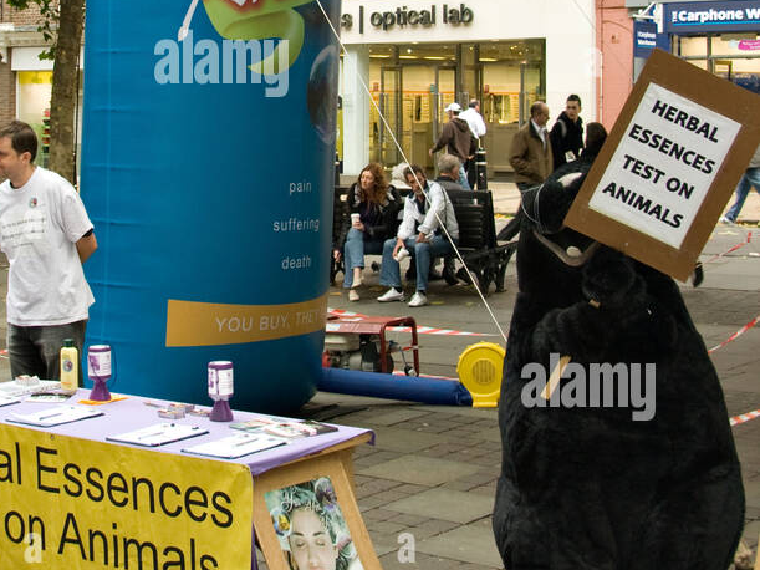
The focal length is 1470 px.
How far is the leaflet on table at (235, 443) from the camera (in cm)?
517.2
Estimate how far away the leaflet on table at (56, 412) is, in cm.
580.5
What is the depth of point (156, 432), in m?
5.395
